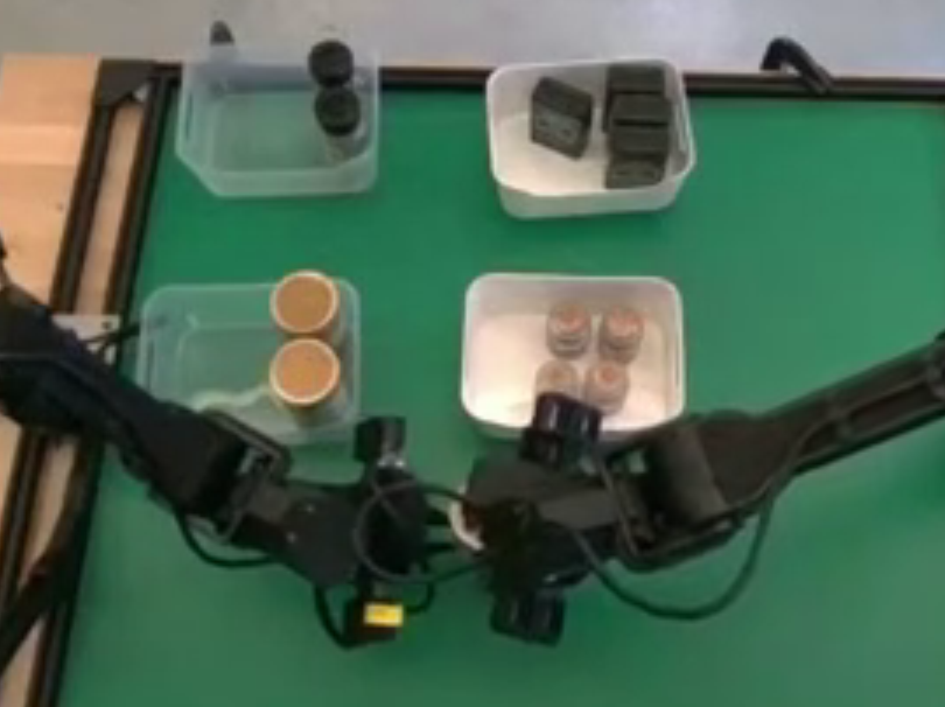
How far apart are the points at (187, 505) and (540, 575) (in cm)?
27.7
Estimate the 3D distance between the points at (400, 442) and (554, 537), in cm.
27.3
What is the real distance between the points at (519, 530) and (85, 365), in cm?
30.3
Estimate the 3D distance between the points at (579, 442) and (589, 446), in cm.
1.0
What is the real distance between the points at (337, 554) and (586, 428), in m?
0.20
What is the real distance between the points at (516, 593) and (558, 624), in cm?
4.2
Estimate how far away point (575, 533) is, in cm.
68.7
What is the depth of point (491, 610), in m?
0.79
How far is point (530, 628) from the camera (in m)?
0.79
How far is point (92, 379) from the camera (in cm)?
73.3
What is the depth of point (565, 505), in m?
0.68
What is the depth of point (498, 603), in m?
0.79
